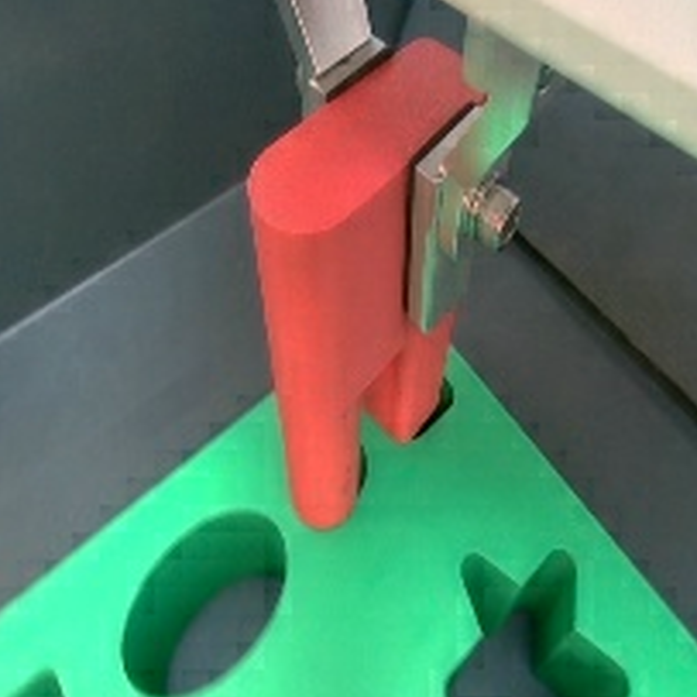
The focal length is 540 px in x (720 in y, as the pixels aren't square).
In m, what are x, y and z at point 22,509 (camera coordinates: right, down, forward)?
(-0.145, 0.054, 0.240)

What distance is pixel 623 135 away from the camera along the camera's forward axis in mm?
273

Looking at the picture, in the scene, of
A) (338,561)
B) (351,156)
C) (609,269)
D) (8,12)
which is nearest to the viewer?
(351,156)

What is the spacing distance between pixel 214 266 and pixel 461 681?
0.206 metres

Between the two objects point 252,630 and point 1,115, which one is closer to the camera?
point 252,630

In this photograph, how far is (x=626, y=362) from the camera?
10.85 inches

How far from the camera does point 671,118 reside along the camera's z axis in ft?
0.219

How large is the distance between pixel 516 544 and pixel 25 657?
0.523 ft

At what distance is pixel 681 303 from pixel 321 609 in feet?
0.683

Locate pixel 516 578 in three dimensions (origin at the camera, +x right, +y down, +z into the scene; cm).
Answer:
(5.6, 5.8, 17.5)

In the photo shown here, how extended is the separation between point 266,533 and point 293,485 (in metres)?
0.034

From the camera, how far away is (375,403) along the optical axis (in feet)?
0.591

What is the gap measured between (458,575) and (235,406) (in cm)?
13.2

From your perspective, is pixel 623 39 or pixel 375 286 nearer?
pixel 623 39

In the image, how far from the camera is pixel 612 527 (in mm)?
235

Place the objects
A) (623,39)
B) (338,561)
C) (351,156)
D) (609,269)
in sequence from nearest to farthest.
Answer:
(623,39)
(351,156)
(338,561)
(609,269)

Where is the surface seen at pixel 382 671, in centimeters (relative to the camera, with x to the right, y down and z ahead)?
(1.1, 7.5, 16.2)

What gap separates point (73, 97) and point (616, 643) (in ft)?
0.963

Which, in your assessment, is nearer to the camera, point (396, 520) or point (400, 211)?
point (400, 211)

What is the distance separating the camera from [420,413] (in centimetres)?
18.1

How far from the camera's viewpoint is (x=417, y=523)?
0.184 metres

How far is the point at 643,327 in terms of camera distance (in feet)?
0.874

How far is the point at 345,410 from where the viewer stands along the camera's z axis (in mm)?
140
